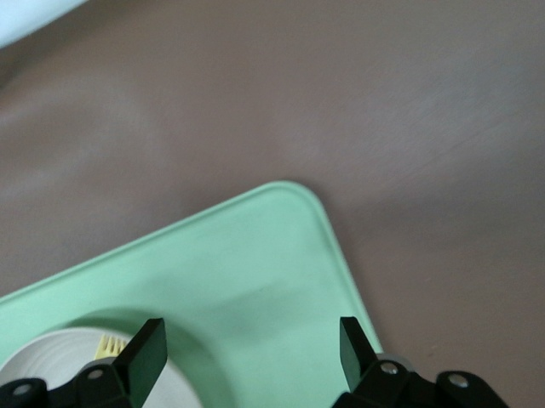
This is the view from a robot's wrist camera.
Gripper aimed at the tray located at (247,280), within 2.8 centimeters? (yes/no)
yes
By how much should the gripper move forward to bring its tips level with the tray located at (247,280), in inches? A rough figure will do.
about 4 inches
